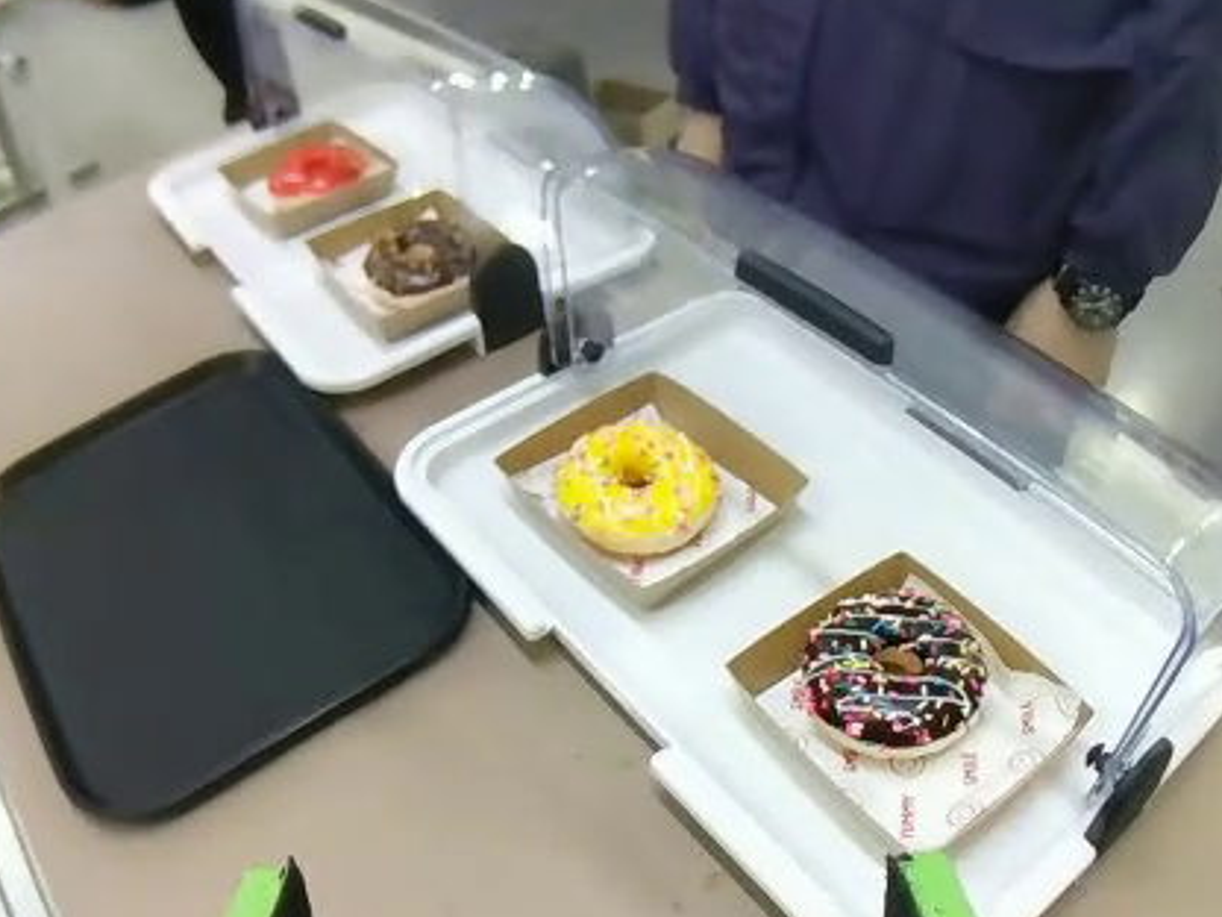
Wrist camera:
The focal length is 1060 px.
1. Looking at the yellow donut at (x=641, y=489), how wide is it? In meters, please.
The breadth of the yellow donut at (x=641, y=489) is about 0.091 meters.
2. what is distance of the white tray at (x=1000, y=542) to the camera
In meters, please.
The white tray at (x=1000, y=542) lies at roughly 0.616 meters from the camera.
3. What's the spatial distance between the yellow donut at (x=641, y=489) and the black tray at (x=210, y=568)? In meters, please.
The black tray at (x=210, y=568) lies at a distance from the yellow donut at (x=641, y=489) of about 0.273 meters.
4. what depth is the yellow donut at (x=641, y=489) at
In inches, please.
The estimated depth of the yellow donut at (x=641, y=489) from the camera is 24.9 inches.
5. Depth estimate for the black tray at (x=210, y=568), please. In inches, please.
Measured from the camera, the black tray at (x=210, y=568) is 24.3 inches away.
